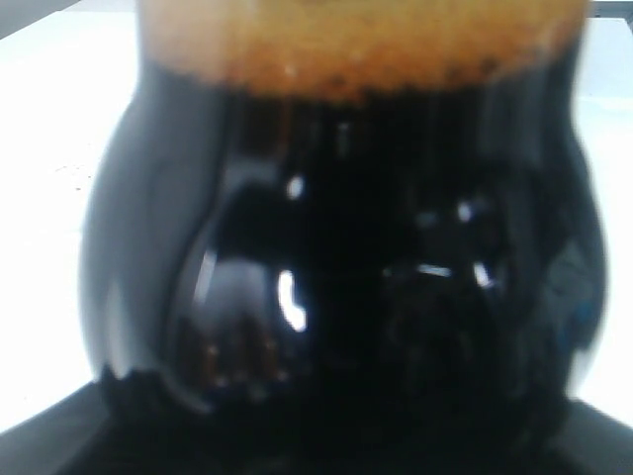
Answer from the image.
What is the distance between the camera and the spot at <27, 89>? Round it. 50 cm.
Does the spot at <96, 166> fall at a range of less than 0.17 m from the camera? No.
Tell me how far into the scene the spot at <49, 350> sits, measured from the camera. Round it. 25 cm.
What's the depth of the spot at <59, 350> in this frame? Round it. 25 cm.
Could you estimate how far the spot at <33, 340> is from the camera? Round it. 26 cm.
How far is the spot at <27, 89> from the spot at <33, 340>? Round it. 34 cm.
